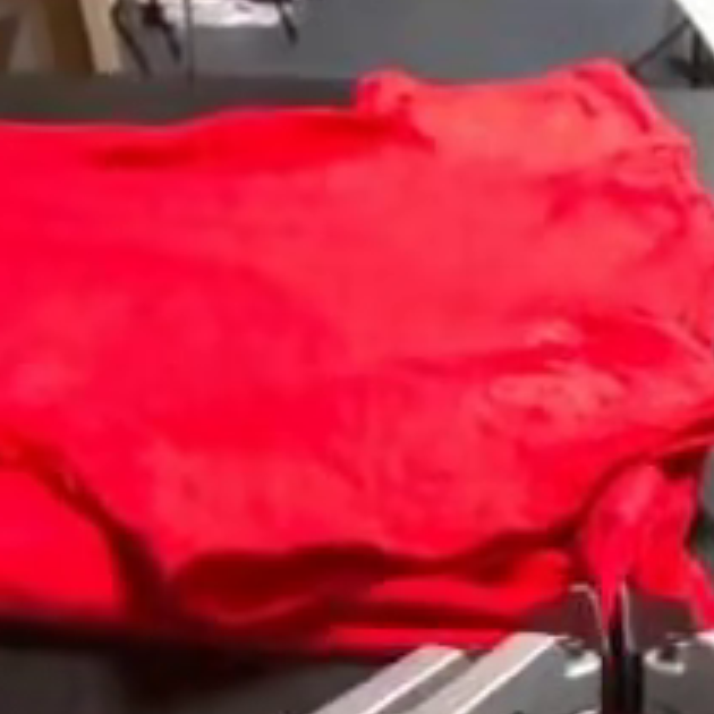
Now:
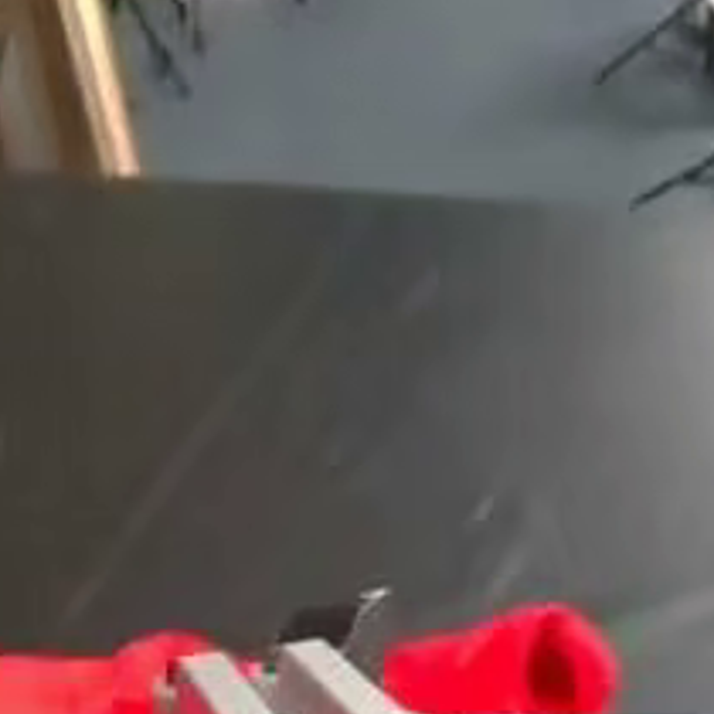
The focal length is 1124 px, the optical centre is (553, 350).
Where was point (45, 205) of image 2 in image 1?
[79, 92]
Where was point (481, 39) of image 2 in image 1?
[469, 73]
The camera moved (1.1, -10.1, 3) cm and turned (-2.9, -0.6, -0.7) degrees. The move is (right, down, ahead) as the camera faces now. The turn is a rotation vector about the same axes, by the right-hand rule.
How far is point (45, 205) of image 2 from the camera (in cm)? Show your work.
In image 1: (79, 92)
Lens distortion: small
Corrected for the turn = (79, 92) rotated by (2.9, 0.6, 0.7) degrees = (90, 27)
Parallax in y = 27 − 205 = -178 px
Pixels from centre = 27 − 350 = -323 px
Depth = (focal length × move down − pixels from centre × move ahead) ÷ parallax = (1124 × (-10.1) − (-323) × 3) ÷ (-178) = (-11352.4 − (-969)) ÷ (-178) = -10383.4 ÷ (-178) = 58.3 cm
